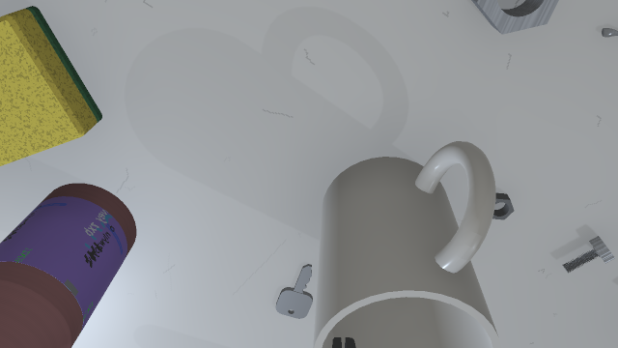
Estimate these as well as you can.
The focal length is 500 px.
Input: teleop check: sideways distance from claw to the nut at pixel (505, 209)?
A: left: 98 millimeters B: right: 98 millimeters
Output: B
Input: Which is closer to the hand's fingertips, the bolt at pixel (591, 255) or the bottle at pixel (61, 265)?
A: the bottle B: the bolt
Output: A
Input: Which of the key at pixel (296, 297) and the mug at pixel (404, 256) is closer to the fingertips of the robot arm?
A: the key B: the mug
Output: B
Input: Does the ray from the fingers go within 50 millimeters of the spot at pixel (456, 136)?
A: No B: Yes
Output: A
